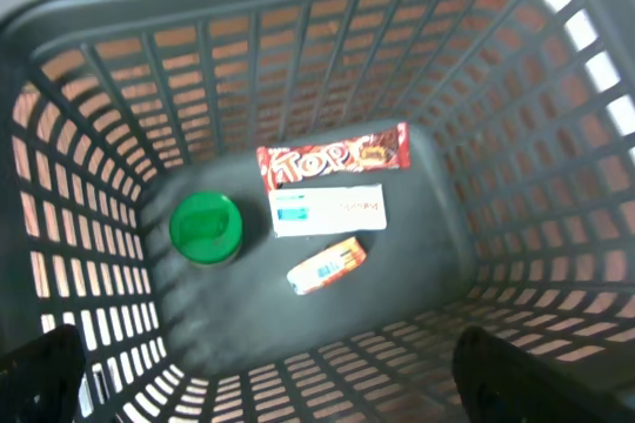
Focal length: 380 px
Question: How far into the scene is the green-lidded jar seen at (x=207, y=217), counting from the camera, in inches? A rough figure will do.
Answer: about 14 inches

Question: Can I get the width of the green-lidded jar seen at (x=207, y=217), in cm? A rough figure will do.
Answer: about 6 centimetres

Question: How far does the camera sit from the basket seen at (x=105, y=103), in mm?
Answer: about 287 millimetres

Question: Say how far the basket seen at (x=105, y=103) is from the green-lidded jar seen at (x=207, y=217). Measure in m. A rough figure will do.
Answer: about 0.13 metres

